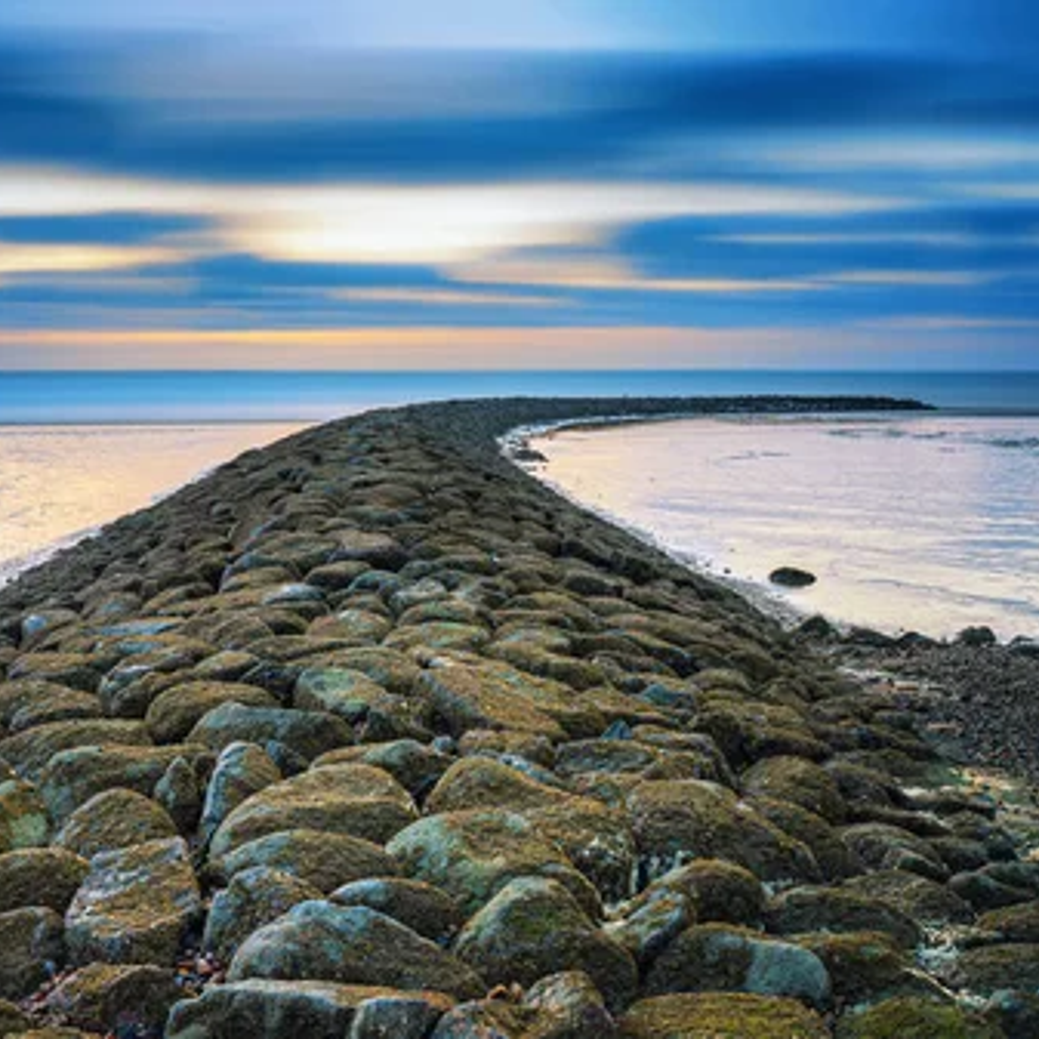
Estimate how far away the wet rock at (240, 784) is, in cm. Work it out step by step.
Edge pixels: (199, 825), (275, 755)
Actual span ≈ 34.6 cm
Span in the image = √((275 - 199)² + (825 - 755)²) = 103 px
Focal length ≈ 1300 px
Depth = focal length × actual span / span in the image = 1300 × 34.6 / 103 = 436.7 cm
